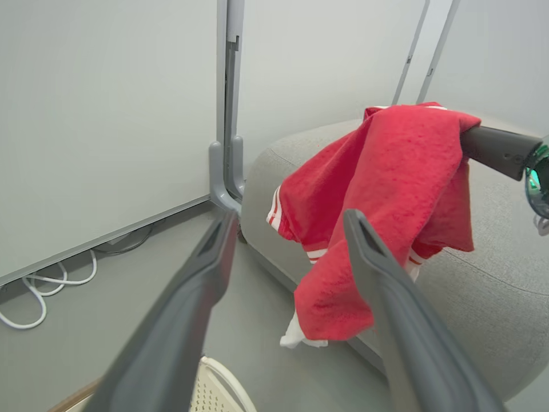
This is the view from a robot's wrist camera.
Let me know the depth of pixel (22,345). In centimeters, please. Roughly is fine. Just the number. 53
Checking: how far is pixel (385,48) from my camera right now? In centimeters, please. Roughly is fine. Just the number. 114
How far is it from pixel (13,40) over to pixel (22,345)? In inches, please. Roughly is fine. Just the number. 20
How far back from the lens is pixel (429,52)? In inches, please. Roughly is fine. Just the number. 49
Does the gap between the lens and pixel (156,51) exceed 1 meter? No.
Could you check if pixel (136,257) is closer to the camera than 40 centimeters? No.
